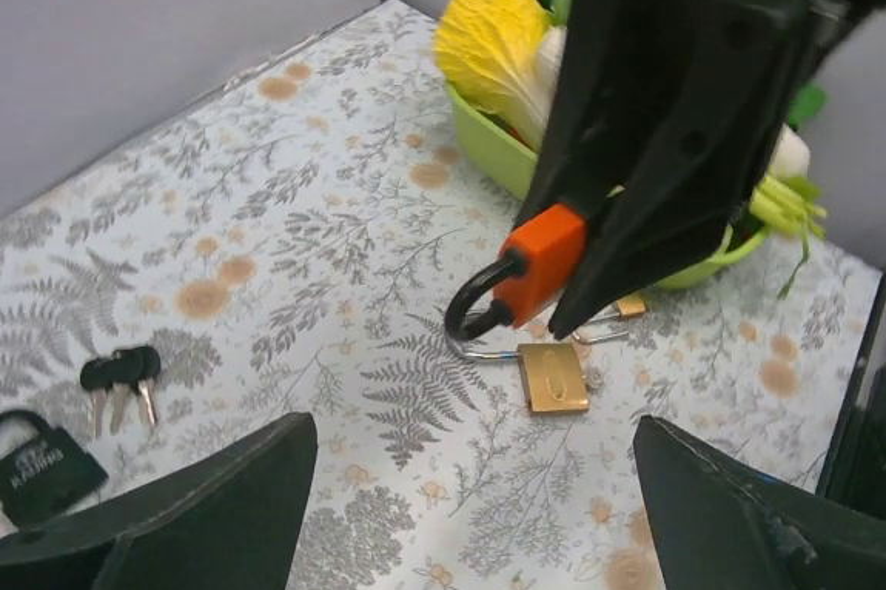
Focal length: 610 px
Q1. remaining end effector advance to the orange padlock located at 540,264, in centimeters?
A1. 7.0

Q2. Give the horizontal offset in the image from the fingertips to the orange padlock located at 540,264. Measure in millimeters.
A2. 21 right

